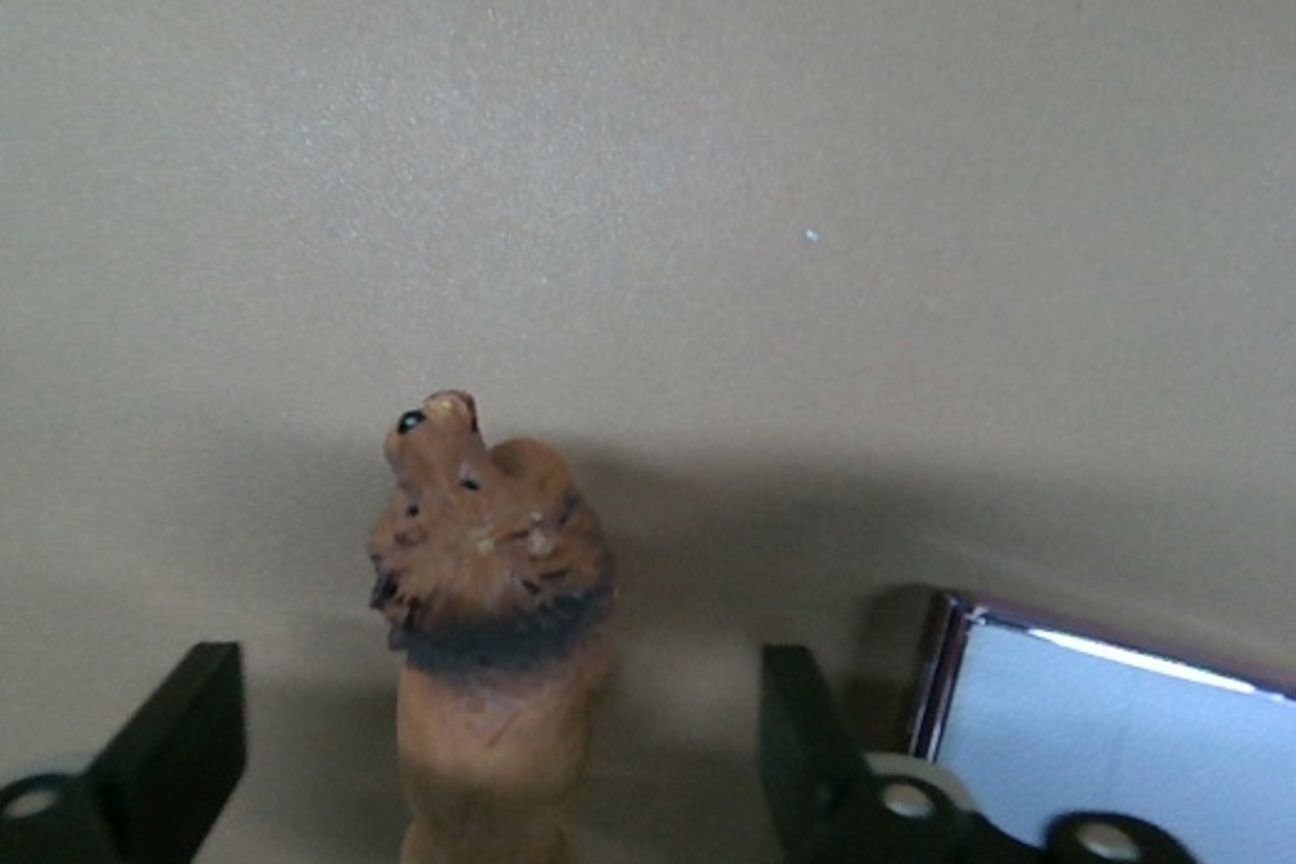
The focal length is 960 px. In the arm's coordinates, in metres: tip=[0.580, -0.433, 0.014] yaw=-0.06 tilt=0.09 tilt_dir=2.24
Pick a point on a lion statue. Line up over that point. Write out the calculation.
Lion statue: pixel (485, 660)
Where the gripper would land: (503, 673)
Offset right in the image ≈ 0.003 m
Offset up in the image ≈ 0.018 m
Image right, in the arm's axes = (cos(yaw), sin(yaw)) = (cos(-0.06), sin(-0.06)) = (0.998, -0.060)
Image up, in the arm's axes = (-sin(yaw), cos(yaw)) = (0.060, 0.998)
Move = offset right × image right + offset up × image up = 0.003 × (0.998, -0.060) + 0.018 × (0.060, 0.998) = (0.004, 0.018) m
Target = tip + move = (0.580, -0.433) + (0.004, 0.018) = (0.584, -0.415) m
Length of the move = √(0.004² + 0.018²) = 0.018 m
Lined up before the move (within 0.02 m)? 0.018 < 0.02, so yes
